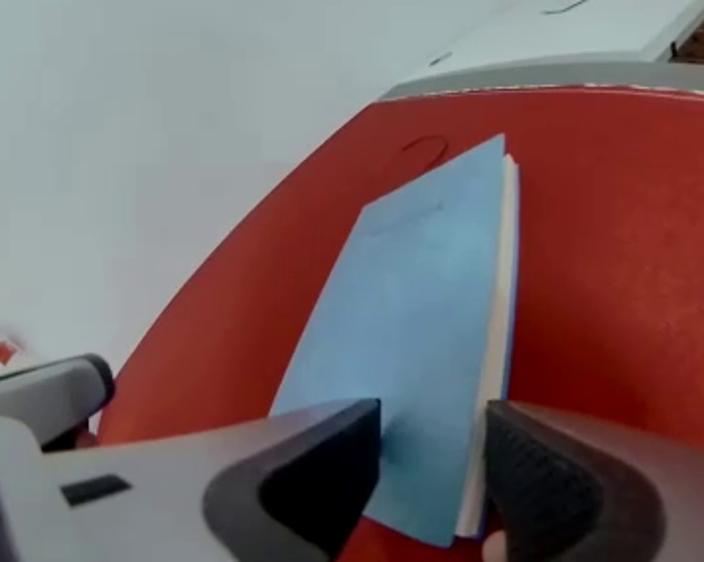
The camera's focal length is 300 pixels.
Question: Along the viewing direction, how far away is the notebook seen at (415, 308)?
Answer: It's about 14.0 cm away.

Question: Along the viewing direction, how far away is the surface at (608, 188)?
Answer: It's about 12.3 cm away.

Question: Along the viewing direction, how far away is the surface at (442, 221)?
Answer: It's about 15.2 cm away.

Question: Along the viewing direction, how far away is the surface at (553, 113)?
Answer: It's about 19.2 cm away.

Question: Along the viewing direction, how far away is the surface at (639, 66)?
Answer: It's about 14.7 cm away.

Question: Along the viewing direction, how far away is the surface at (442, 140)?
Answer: It's about 29.3 cm away.

